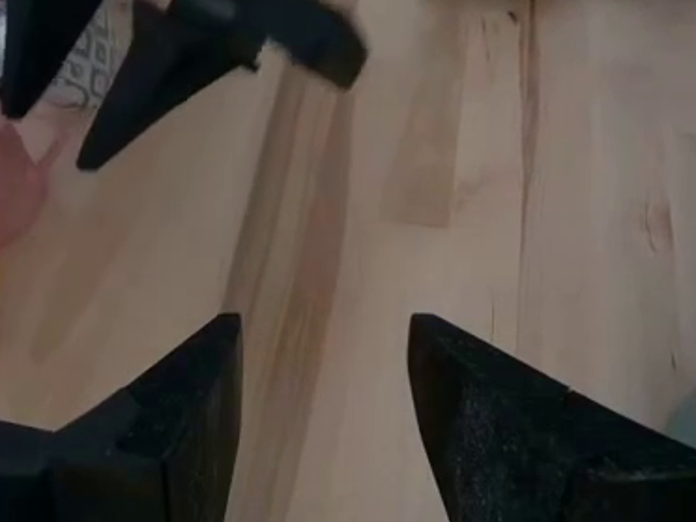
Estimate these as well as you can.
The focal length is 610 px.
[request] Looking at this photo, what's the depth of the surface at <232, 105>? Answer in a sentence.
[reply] From the lens, the surface at <232, 105> is about 40.4 centimeters away.
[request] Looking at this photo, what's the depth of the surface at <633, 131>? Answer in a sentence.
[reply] From the lens, the surface at <633, 131> is about 45.0 centimeters away.
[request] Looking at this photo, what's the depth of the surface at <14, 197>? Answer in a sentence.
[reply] From the lens, the surface at <14, 197> is about 33.3 centimeters away.
